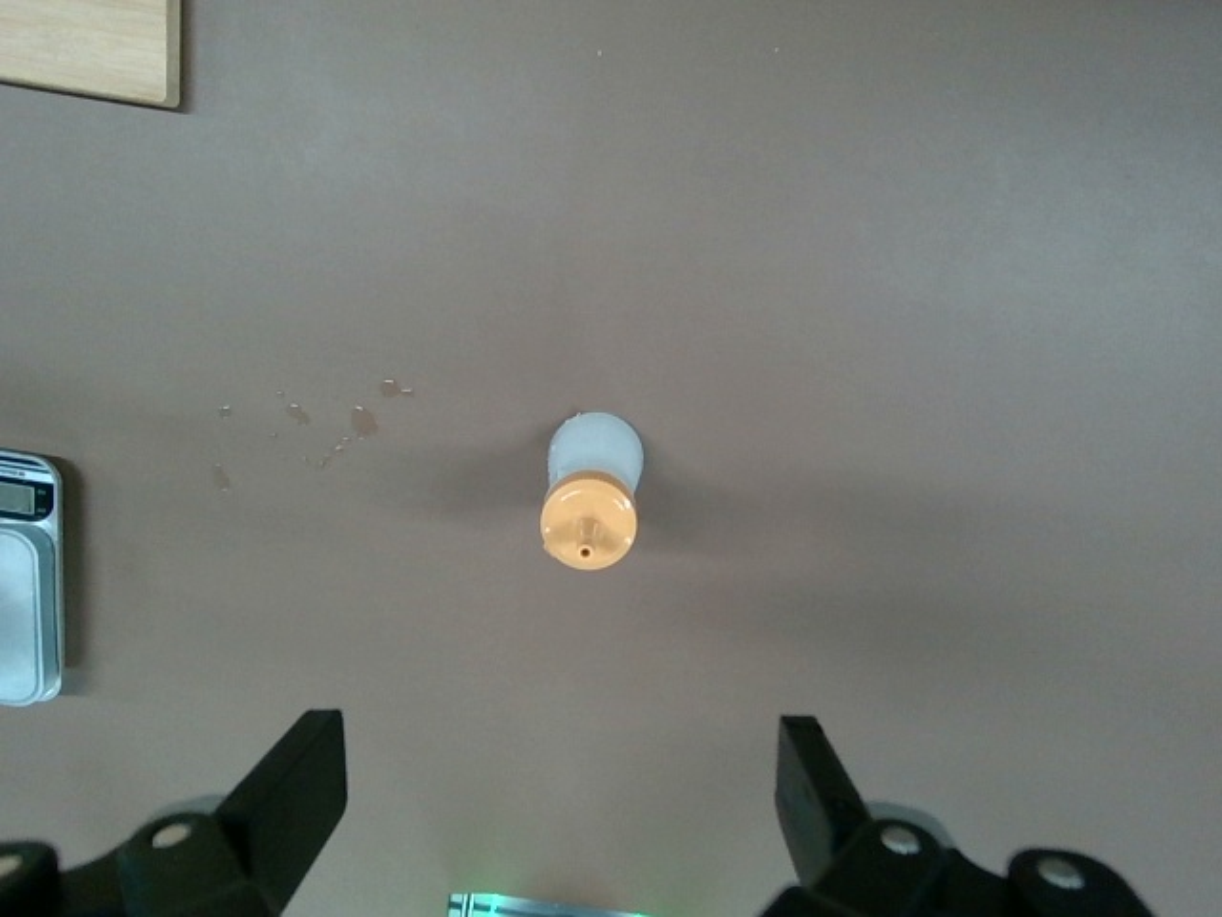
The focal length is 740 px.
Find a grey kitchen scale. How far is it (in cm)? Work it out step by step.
Position in the image: (31, 488)
Edge pixels: (32, 455), (32, 702)
Apparent size = 702 - 455 = 247 px
Physical size: about 19.3 cm
Distance from the camera = focal length * physical size / apparent size = 740 * 19.3 / 247 = 57.8 cm
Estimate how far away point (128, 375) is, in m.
0.543
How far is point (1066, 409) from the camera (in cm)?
55.3
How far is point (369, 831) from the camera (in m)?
0.640
